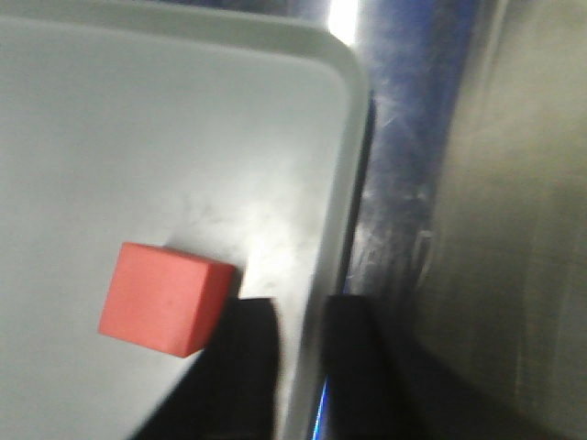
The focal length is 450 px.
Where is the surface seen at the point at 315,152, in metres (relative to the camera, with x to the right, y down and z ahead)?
(0.011, -0.024, 0.211)

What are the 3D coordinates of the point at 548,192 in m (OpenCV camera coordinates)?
(0.110, -0.005, 0.196)

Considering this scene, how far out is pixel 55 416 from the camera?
21.1 cm

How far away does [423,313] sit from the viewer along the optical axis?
196mm

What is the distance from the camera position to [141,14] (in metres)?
0.22

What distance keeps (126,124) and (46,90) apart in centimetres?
4.9

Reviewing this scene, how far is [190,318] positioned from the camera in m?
0.17

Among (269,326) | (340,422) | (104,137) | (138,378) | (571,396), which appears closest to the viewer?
(340,422)

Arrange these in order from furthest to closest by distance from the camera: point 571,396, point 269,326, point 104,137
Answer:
1. point 104,137
2. point 571,396
3. point 269,326

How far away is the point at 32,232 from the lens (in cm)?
22.6

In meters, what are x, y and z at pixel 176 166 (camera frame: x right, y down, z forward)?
(-0.056, -0.018, 0.220)

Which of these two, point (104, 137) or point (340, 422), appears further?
point (104, 137)

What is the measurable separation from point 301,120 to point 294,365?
11.0cm

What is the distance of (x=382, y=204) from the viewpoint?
0.21 metres

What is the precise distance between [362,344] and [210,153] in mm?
142

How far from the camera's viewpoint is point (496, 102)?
0.677 feet

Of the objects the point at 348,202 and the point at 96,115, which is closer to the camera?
the point at 348,202

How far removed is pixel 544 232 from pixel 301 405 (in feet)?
0.41

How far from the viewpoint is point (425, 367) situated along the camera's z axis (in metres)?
0.08

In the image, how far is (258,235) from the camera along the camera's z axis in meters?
0.21

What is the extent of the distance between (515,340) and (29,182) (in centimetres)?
23.7

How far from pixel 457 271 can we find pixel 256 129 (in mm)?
111

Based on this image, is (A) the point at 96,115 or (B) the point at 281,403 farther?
(A) the point at 96,115
